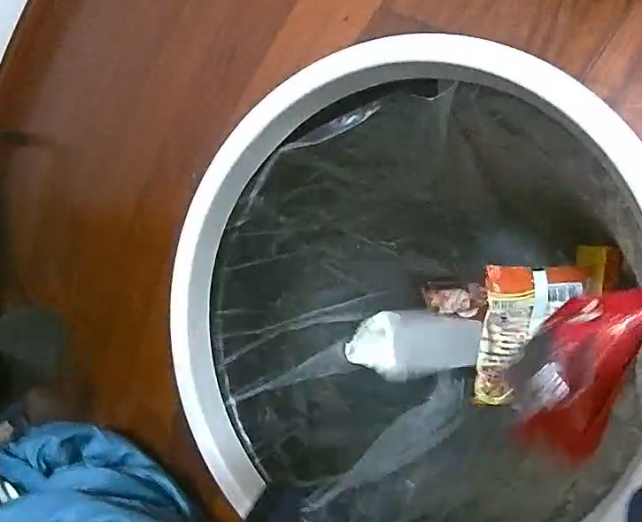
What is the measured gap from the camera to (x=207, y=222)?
25.8cm

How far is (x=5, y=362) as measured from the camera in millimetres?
104

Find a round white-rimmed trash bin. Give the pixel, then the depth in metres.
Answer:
[200, 314], 0.268 metres

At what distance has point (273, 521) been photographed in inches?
4.03

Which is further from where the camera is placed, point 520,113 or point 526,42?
point 526,42

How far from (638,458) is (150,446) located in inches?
26.53

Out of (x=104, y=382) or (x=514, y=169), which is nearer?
(x=514, y=169)

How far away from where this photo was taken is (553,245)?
0.372m

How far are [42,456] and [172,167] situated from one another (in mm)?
395

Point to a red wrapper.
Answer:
[586, 371]

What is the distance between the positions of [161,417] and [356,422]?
17.71 inches

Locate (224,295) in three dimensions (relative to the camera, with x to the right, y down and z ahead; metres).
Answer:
(-0.050, 0.016, 0.278)

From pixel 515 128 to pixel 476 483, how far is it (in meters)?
0.183

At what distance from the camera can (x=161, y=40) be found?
74.7 centimetres

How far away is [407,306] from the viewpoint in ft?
1.291

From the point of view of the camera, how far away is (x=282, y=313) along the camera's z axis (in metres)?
0.310

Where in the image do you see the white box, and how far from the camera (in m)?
(413, 345), 0.330 m

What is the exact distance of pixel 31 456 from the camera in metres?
0.601

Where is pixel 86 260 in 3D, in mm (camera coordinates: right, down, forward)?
(-375, -14, 814)

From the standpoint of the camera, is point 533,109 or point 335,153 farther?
point 335,153
